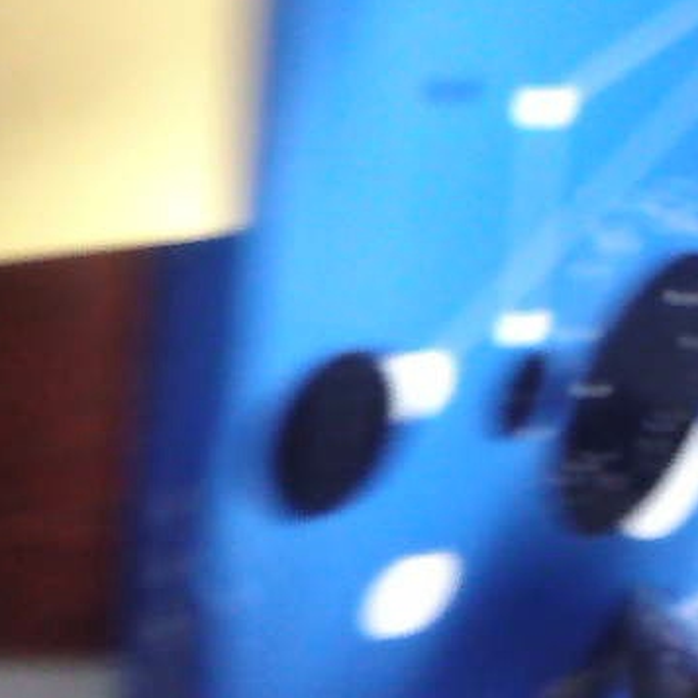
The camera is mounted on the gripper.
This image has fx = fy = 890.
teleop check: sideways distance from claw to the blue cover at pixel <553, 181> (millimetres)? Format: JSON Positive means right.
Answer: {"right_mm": 23}
